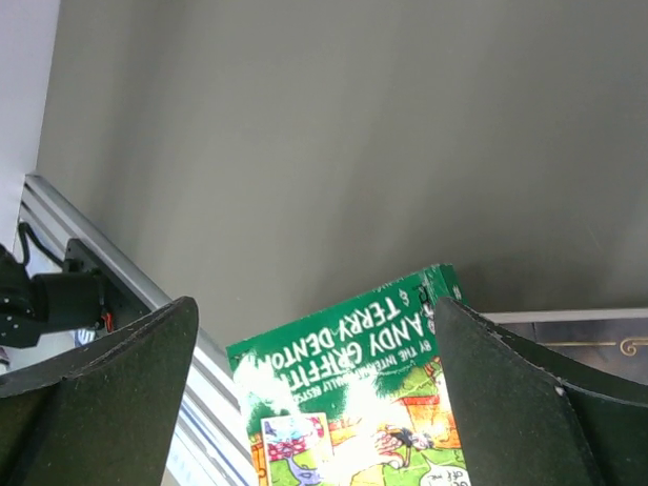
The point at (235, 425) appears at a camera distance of 33 centimeters.
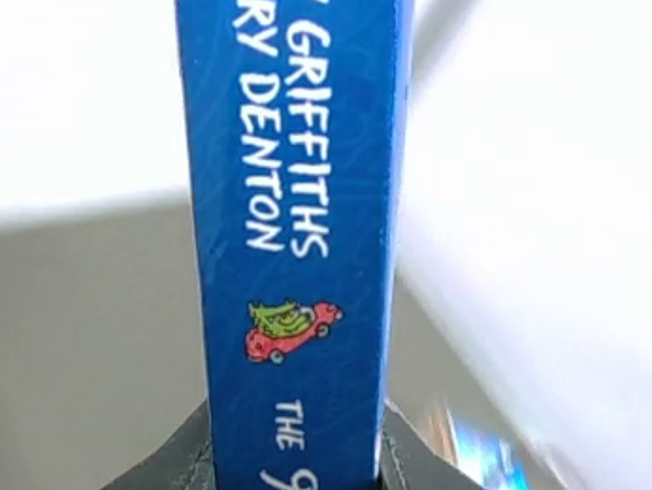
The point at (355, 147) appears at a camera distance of 8 centimeters.
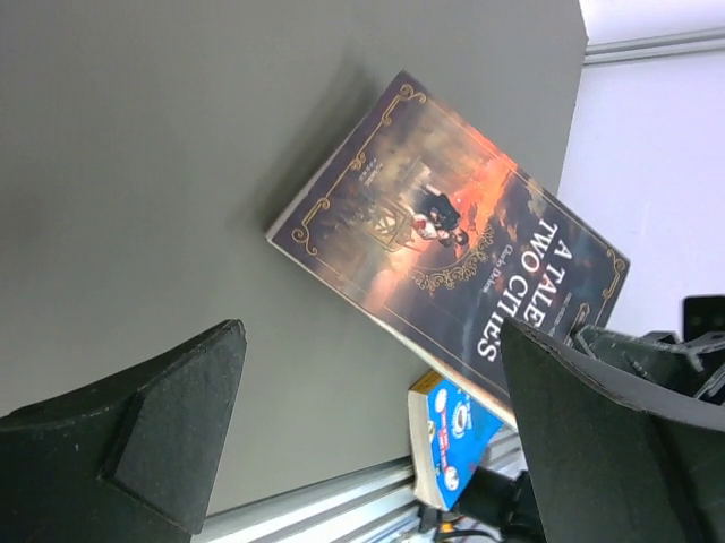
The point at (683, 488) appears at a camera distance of 6 centimeters.
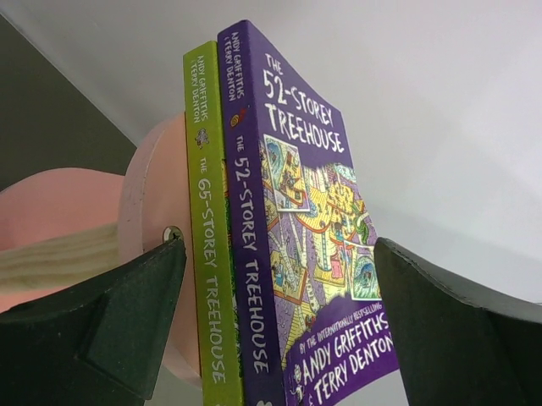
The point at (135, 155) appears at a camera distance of 16 centimeters.
